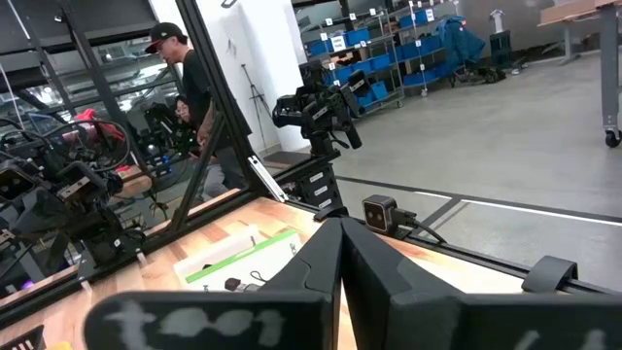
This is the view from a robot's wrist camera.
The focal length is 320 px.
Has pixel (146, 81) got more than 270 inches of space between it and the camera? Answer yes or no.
no

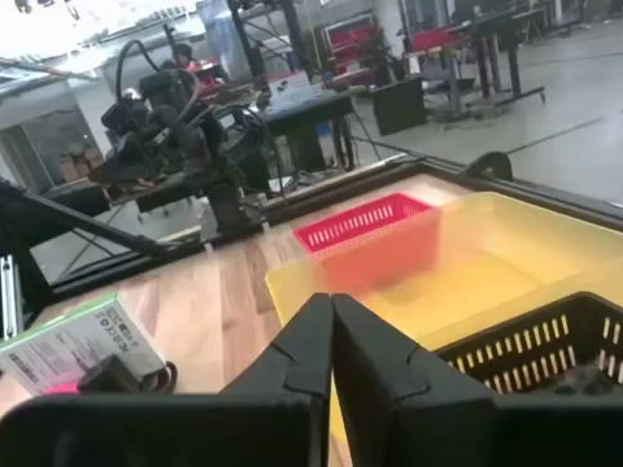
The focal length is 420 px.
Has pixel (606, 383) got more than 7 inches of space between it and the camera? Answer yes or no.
yes

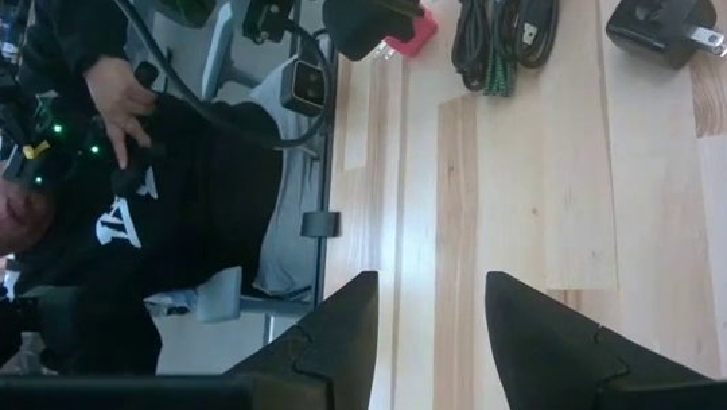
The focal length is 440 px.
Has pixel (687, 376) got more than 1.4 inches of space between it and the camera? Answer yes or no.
yes

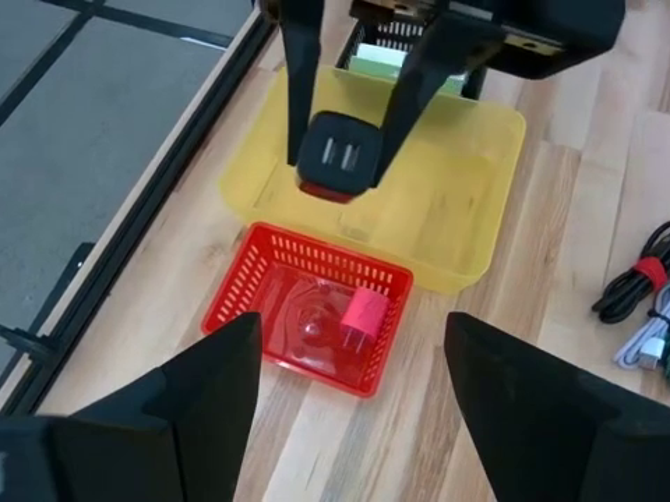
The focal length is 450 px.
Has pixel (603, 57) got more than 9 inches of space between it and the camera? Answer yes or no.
yes

